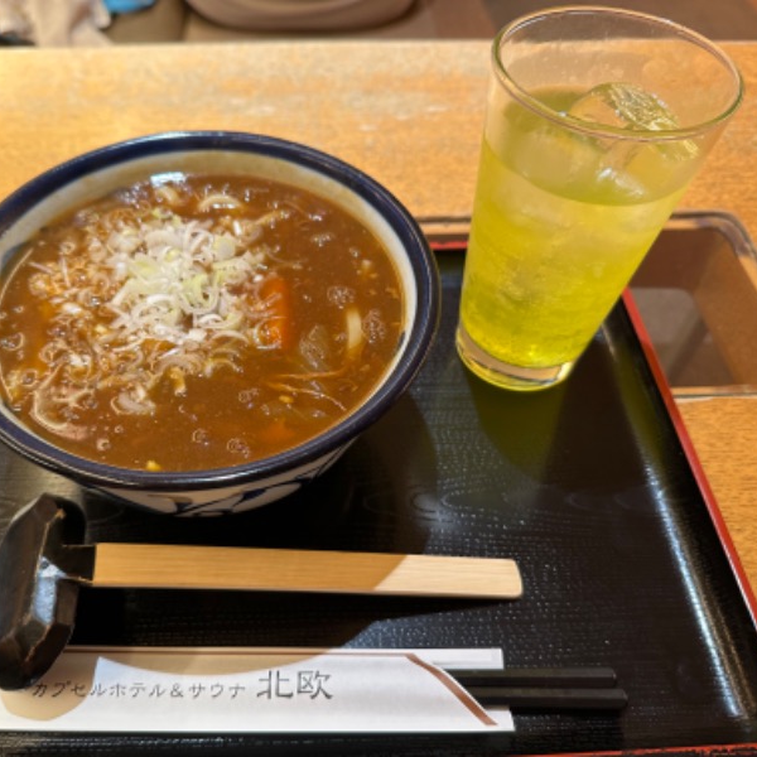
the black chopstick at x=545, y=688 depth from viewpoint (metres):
0.345
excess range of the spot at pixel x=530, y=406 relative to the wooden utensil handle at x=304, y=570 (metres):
0.067
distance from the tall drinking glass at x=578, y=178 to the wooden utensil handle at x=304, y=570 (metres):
0.171
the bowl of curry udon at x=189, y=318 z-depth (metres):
0.402
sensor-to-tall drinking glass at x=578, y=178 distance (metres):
0.375
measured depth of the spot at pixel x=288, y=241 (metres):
0.423
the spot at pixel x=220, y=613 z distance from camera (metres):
0.364
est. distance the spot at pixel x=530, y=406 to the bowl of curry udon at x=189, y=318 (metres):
0.146
